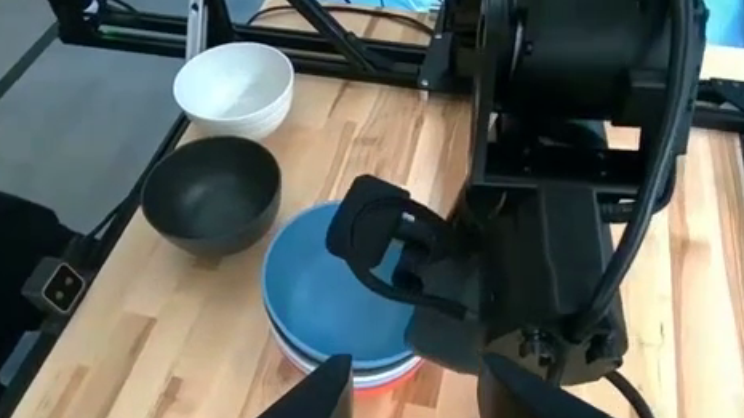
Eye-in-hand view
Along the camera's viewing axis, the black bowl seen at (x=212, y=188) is 24 inches out.
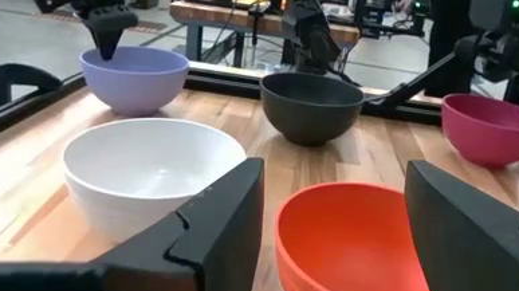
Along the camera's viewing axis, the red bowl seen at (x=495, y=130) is 23 inches out.
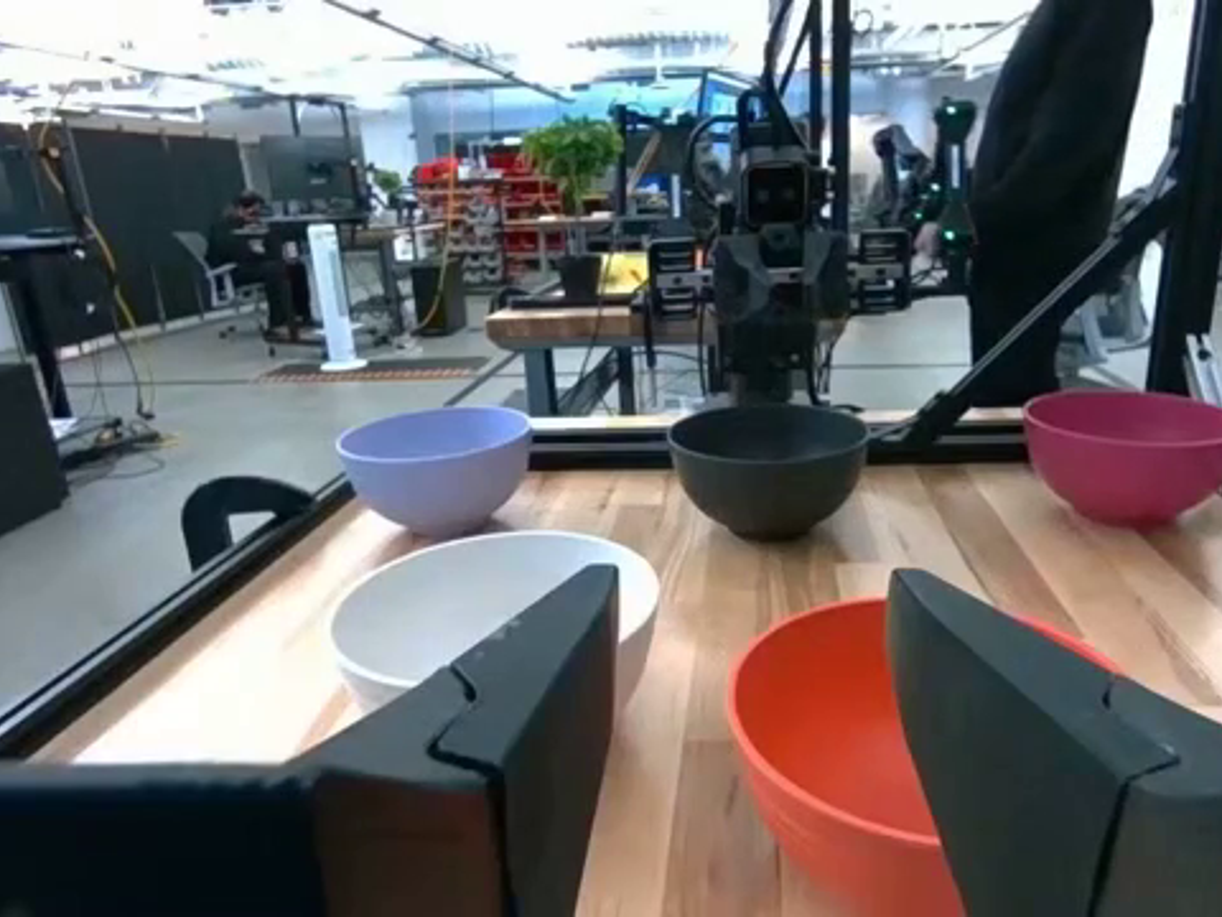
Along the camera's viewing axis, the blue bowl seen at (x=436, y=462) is 23 inches out.
